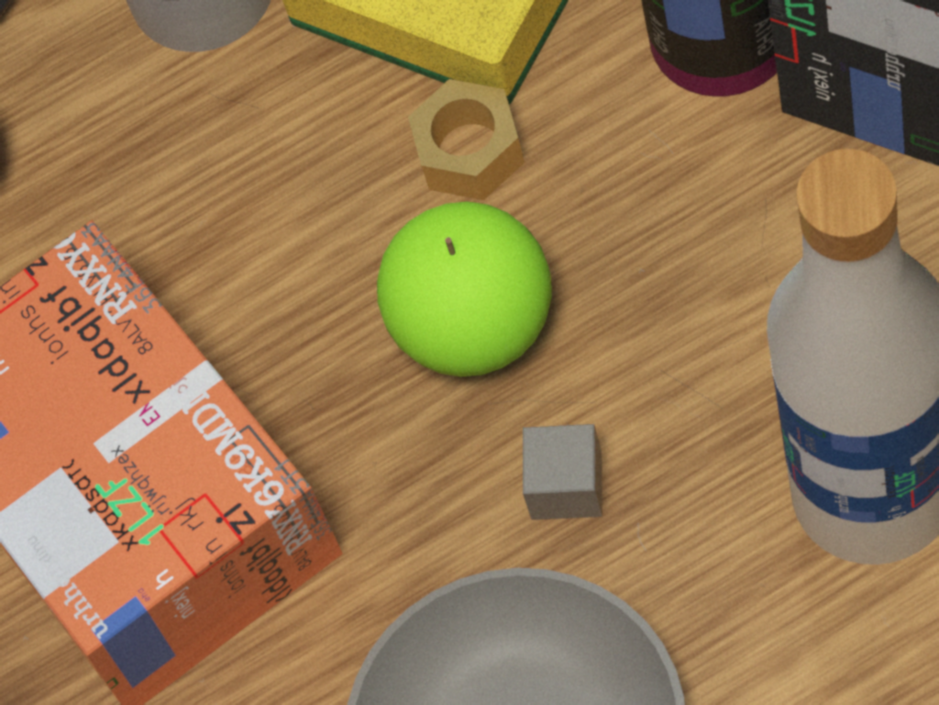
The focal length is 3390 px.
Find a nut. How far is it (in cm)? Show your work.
Location: (458, 113)
Opposite edges: (449, 80), (483, 199)
Size in the image = √((483 − 449)² + (199 − 80)²) = 124 px
Real size ≈ 4.8 cm
Distance from the camera = focal length × real size / size in the image = 3390 × 4.8 / 124 = 131.2 cm
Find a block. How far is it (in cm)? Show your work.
Location: (562, 472)
Opposite edges: (560, 426), (563, 517)
Size in the image = √((563 − 560)² + (517 − 426)²) = 91 px
Real size ≈ 3.4 cm
Distance from the camera = focal length × real size / size in the image = 3390 × 3.4 / 91 = 126.7 cm
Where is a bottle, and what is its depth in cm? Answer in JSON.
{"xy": [857, 368], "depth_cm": 108.3}
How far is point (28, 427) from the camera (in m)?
1.22
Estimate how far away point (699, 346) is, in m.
1.27
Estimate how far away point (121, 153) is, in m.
1.34
